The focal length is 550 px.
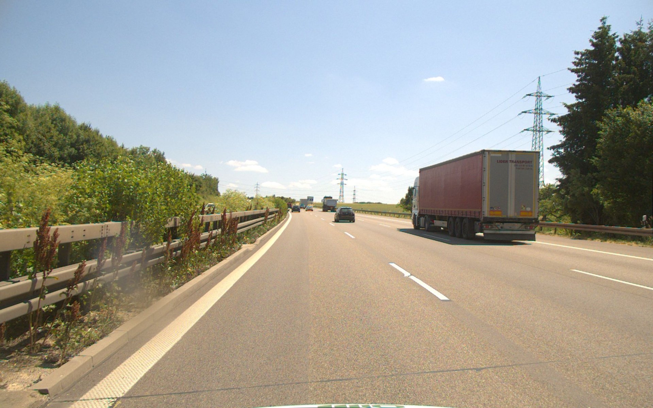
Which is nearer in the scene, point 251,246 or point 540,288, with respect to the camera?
point 540,288

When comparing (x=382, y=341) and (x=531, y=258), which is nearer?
(x=382, y=341)

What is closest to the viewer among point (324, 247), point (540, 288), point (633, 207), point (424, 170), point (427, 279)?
point (540, 288)

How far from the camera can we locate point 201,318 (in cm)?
759

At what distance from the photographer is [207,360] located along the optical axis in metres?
5.57

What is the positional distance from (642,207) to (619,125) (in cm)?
454

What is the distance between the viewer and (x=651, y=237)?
24176 mm

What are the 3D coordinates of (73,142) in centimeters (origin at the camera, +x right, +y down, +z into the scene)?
(-3136, -673, 6655)

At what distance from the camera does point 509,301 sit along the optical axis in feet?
30.3

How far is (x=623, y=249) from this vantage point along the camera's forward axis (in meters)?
22.2

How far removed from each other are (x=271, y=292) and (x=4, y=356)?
17.1 feet

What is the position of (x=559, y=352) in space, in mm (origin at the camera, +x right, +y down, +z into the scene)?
(2463, 1560, 5929)

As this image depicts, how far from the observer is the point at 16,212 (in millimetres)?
5401

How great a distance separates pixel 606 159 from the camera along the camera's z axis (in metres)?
30.9

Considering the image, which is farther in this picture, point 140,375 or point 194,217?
point 194,217

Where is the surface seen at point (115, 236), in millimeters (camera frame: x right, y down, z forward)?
(-3034, 481, 7685)

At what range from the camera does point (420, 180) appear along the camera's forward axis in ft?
126

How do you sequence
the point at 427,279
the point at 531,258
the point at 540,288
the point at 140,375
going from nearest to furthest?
the point at 140,375, the point at 540,288, the point at 427,279, the point at 531,258

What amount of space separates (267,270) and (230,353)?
7609 mm

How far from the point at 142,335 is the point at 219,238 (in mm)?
8351

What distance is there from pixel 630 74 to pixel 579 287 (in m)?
34.7

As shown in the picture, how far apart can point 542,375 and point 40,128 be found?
2653 inches

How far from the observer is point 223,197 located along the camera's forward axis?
2988 centimetres
